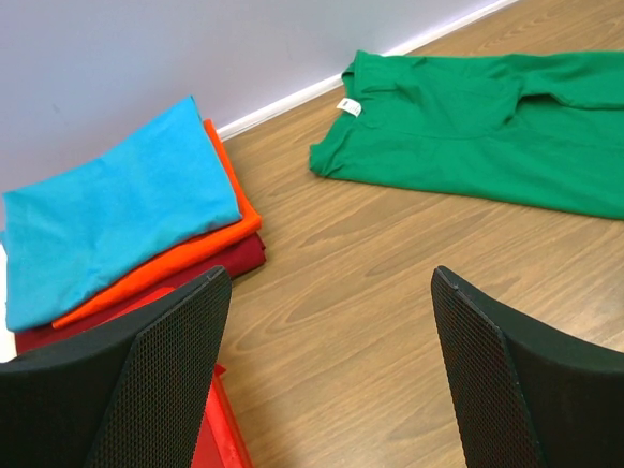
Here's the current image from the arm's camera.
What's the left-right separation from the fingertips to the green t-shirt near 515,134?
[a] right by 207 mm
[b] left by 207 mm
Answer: [a]
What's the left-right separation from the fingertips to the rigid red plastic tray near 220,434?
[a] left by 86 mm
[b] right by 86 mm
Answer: [a]
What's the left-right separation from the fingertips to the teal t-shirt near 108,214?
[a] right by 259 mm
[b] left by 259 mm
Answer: [b]
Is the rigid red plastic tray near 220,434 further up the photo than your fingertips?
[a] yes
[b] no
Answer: [b]
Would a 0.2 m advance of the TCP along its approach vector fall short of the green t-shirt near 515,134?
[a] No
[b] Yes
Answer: [b]
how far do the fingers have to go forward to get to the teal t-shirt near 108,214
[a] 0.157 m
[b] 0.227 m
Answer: [b]
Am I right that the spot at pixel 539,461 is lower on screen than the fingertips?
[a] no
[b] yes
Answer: [b]
